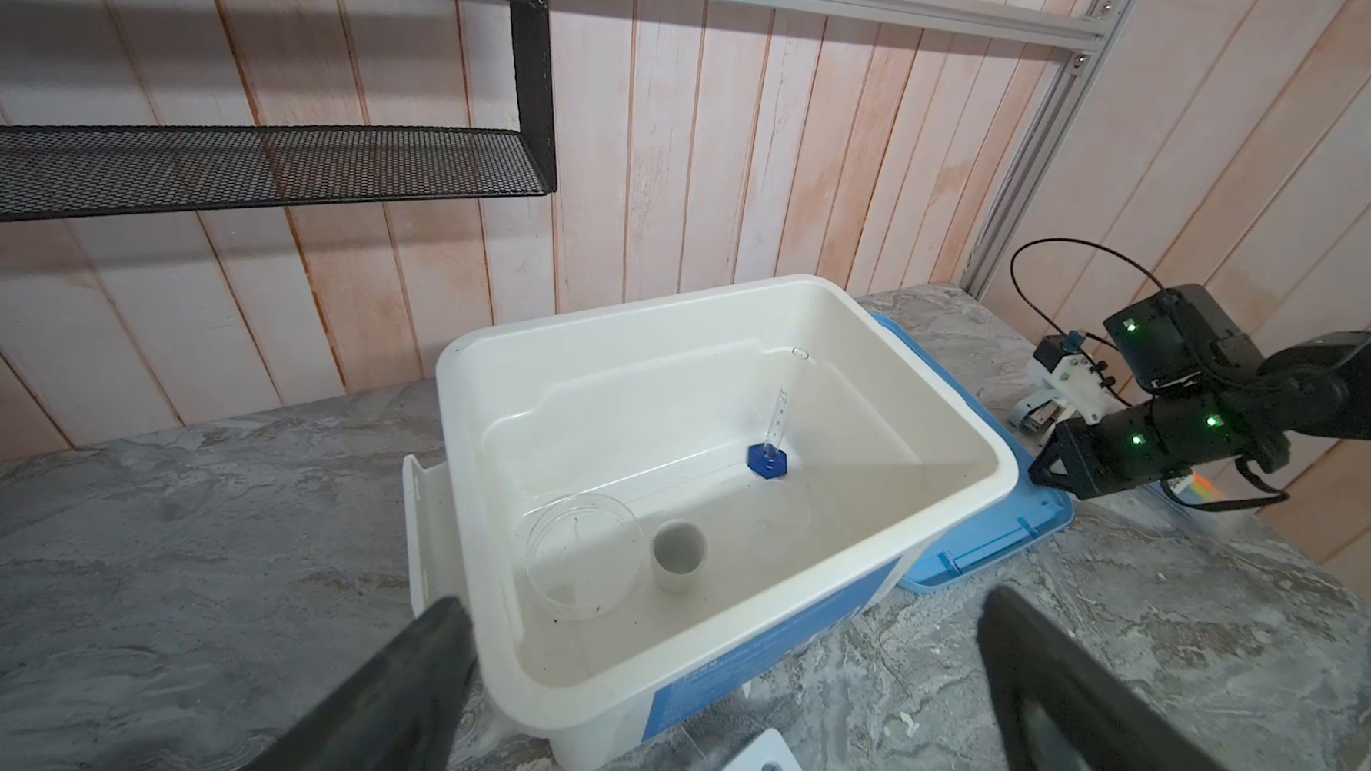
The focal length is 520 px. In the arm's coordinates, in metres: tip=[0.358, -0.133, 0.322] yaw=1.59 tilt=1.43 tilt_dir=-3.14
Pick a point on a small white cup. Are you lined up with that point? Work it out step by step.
Small white cup: pixel (679, 545)
Going straight down, the gripper lands: below the image
Gap right in the image ≈ 0.005 m
Gap up in the image ≈ 0.195 m
Image right, in the arm's axes = (cos(yaw), sin(yaw)) = (cos(1.59), sin(1.59)) = (-0.019, 1.000)
Image up, in the arm's axes = (-sin(yaw), cos(yaw)) = (-1.000, -0.019)
Move = gap right × image right + gap up × image up = 0.005 × (-0.019, 1.000) + 0.195 × (-1.000, -0.019) = (-0.195, 0.001) m
Goal = tip + move = (0.358, -0.133) + (-0.195, 0.001) = (0.163, -0.132) m
Length of the move = √((-0.195)² + 0.001²) = 0.195 m
Lined up (within 0.02 m)? 0.195 ≥ 0.02, so no
